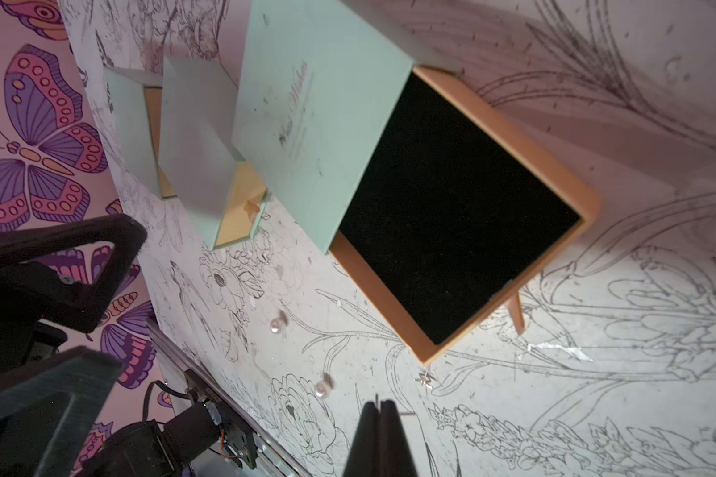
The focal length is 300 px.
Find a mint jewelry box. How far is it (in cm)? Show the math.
Location: (414, 183)
Edges: (246, 45), (519, 287)
Size in pixels = √((519 − 246)² + (287 − 45)²) = 365 px
Physical size ≈ 15.8 cm
Depth = focal length × physical size ÷ size in pixels = 300 × 15.8 ÷ 365 = 13.0 cm
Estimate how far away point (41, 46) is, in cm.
47.7
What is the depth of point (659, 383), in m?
0.110
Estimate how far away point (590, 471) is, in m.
0.135
